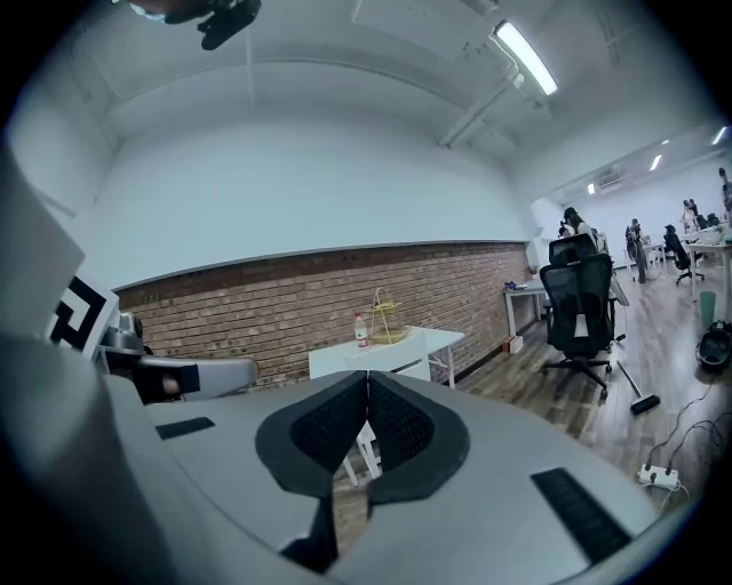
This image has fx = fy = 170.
Can you see whether the spot at pixel (x=249, y=310) or the spot at pixel (x=328, y=139) is farther from the camera? The spot at pixel (x=328, y=139).
I need to know: is the spot at pixel (x=458, y=377) over 3 meters from the camera? Return a boolean. False
When you look at this picture and think about how far things are from the camera, which would you say is nearer, the spot at pixel (x=356, y=213) or the spot at pixel (x=518, y=233)? The spot at pixel (x=356, y=213).
distance the spot at pixel (x=518, y=233) and the spot at pixel (x=230, y=293)
Report lengths in m. 3.57 meters.
